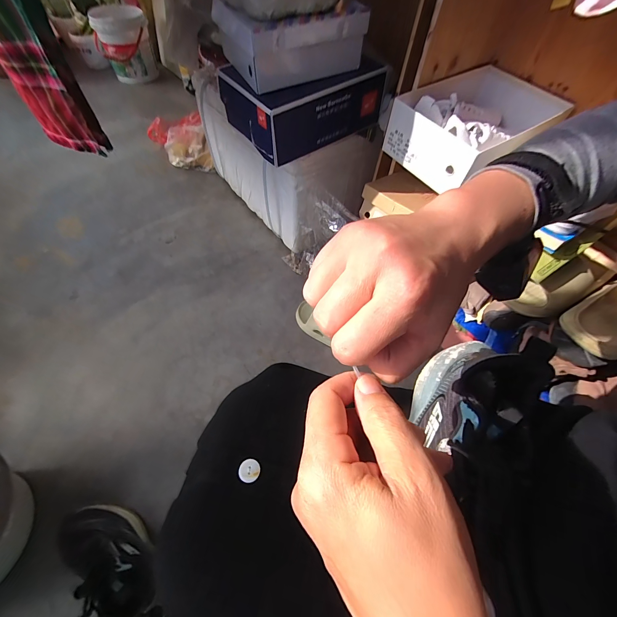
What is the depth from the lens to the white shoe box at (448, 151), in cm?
61.8
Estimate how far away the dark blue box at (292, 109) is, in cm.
70.4
